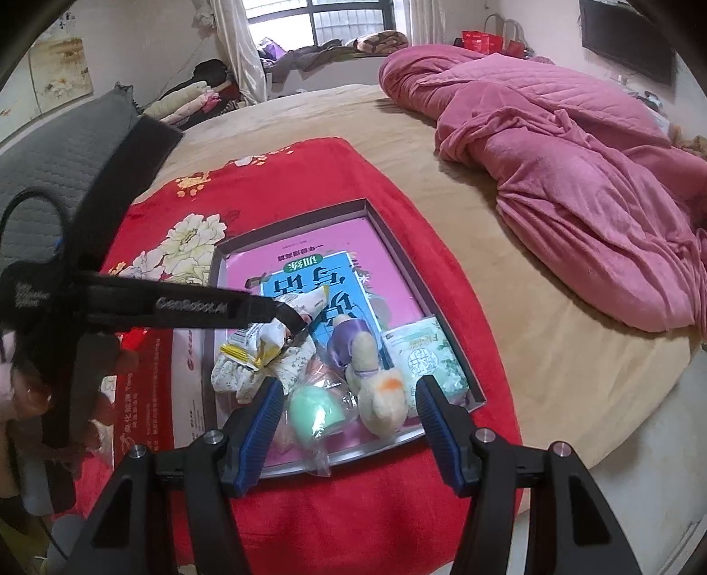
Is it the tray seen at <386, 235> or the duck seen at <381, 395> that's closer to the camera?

The duck sits closer.

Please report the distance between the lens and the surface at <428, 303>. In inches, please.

10 inches, roughly.

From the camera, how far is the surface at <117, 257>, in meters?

I'd estimate 0.45 meters.

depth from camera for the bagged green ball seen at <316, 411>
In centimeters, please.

18 centimeters, roughly.

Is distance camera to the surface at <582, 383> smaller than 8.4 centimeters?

No.

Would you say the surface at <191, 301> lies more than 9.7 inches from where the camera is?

No.

